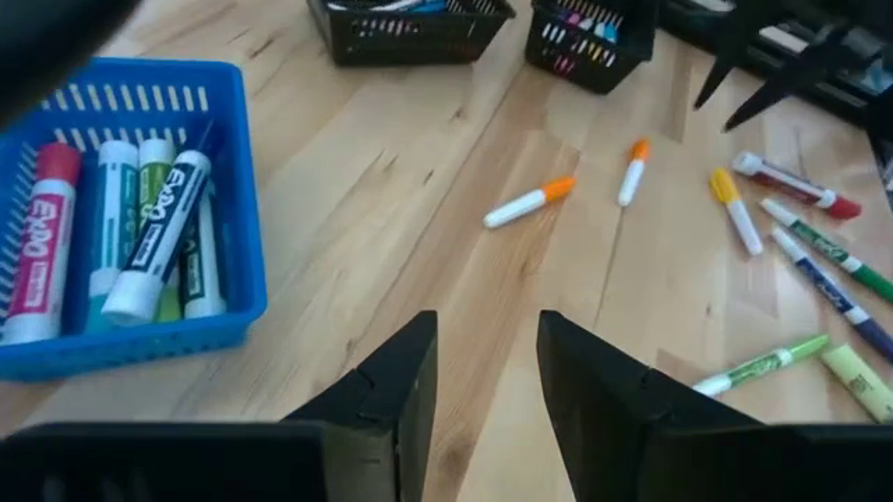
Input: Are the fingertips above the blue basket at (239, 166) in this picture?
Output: No.
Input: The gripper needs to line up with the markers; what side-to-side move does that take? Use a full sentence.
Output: The left/right displacement of the markers relative to the tool tip is 14 centimetres left.
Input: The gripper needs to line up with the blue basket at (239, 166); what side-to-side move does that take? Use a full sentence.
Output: The left/right displacement of the blue basket relative to the tool tip is 11 centimetres left.
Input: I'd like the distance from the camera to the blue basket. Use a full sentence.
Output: The blue basket appears at a camera distance of 22 centimetres.
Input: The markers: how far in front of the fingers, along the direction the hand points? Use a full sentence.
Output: Along the tool axis, the markers sit beyond the tool tip by 10 centimetres.
